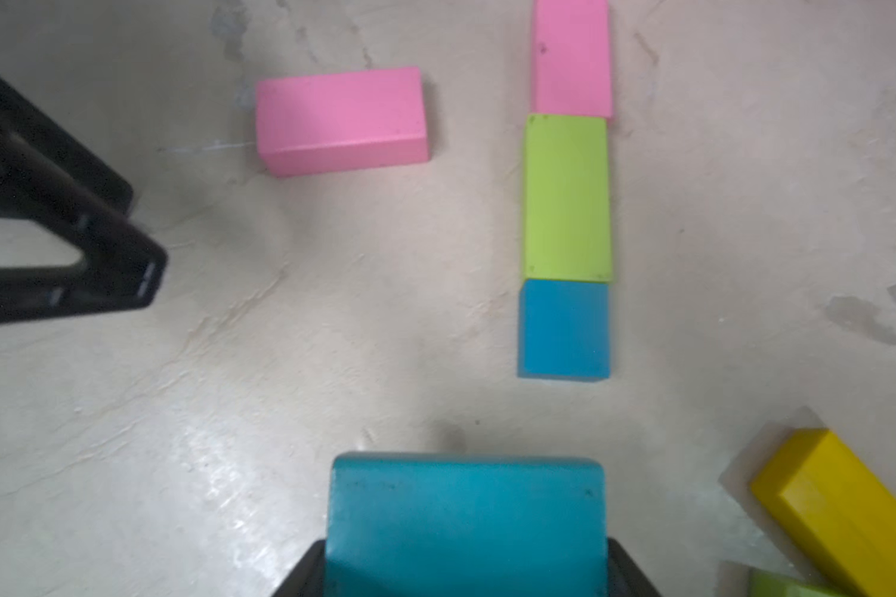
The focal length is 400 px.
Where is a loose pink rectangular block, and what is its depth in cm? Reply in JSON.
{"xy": [343, 118], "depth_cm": 14.7}
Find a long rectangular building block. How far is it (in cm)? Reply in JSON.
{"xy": [466, 537], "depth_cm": 8.8}
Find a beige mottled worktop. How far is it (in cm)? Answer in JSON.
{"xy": [87, 482], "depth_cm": 13.3}
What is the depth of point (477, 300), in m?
0.15
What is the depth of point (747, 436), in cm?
14.5
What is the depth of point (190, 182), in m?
0.15
